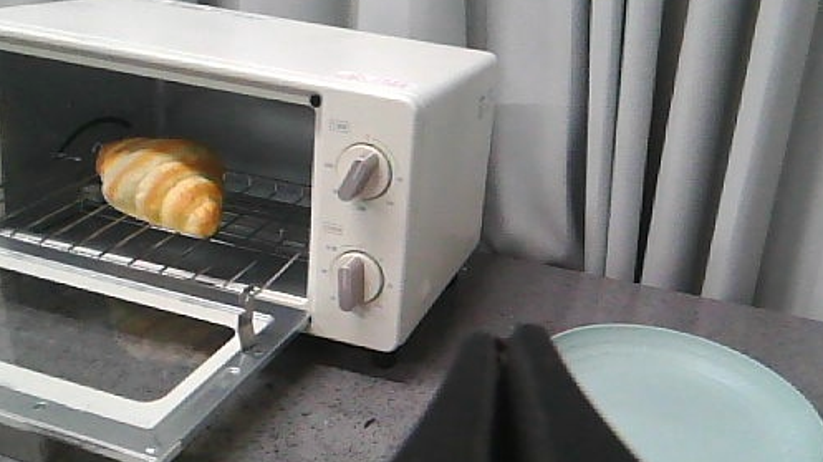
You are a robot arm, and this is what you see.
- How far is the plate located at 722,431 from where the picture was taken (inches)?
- ~21.7 in
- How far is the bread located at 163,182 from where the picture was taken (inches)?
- ~22.8 in
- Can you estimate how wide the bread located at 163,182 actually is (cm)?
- ~8.3 cm
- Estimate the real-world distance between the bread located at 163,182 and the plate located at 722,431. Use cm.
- ~42.5 cm
